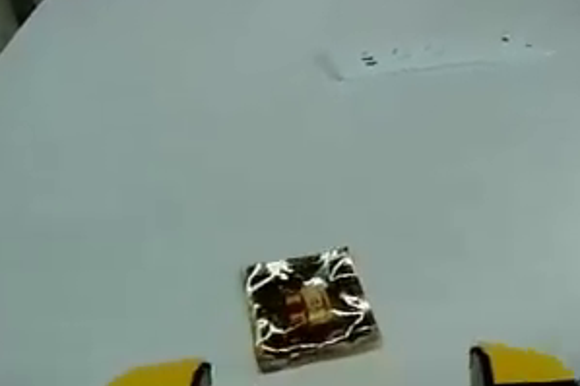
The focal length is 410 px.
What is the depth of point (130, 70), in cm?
40.5
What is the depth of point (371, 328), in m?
0.199
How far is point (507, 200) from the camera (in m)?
0.267
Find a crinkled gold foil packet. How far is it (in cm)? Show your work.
Pixel: (313, 315)
Endpoints: (251, 320), (365, 295)
Apparent size = √((365 − 251)² + (320 − 295)²) = 117 px
Actual size ≈ 6.3 cm
Distance from the camera = focal length × actual size / apparent size = 410 × 6.3 / 117 = 22.1 cm
